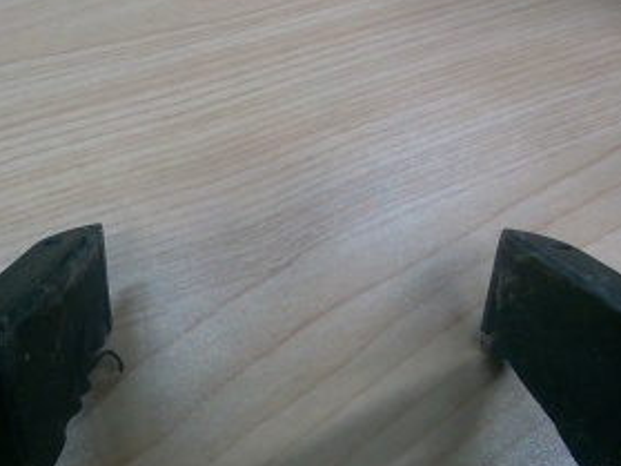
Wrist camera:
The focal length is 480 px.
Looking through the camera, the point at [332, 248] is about 12.0 centimetres away.
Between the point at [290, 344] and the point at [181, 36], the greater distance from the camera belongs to the point at [181, 36].
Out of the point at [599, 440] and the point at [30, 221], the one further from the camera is the point at [30, 221].
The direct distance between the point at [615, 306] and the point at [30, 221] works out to 11.9 centimetres.
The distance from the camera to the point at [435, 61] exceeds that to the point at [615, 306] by 8.1 centimetres.
